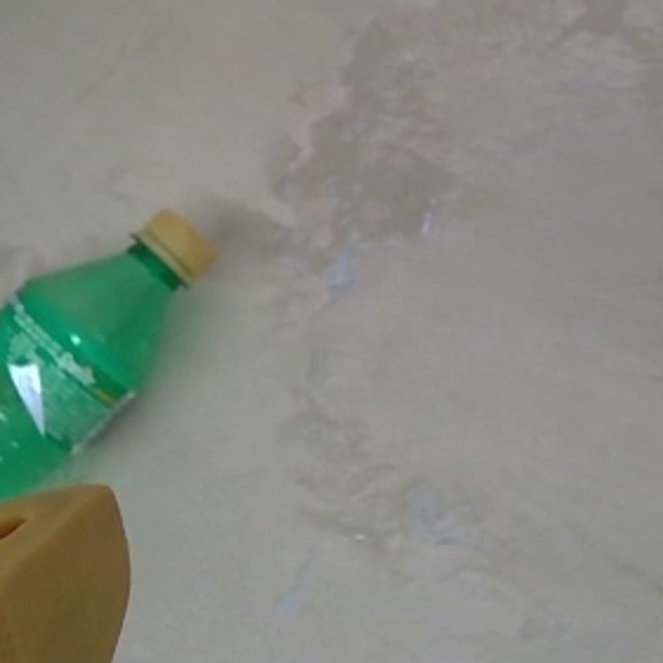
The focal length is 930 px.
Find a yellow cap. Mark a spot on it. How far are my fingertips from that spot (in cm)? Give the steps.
Where the fingertips would meet: at (480, 530), depth ≈ 9.4 cm
Yellow cap: at (166, 234), depth ≈ 37.1 cm
Forward = object depth - fingertip depth = 37.1 - 9.4 = 27.7 cm
Right of the fingertips ≈ -12.4 cm
Down from the fingertips ≈ -1.8 cm
Distance = sqrt(forward^2 + right^2 + down^2) = sqrt(27.7^2 + (-12.4)^2 + (-1.8)^2) = 30.4 cm
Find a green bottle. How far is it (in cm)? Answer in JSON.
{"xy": [31, 388], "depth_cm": 33.2}
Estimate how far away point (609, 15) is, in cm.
45.4
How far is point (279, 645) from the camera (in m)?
0.337
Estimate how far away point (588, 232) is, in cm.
40.1
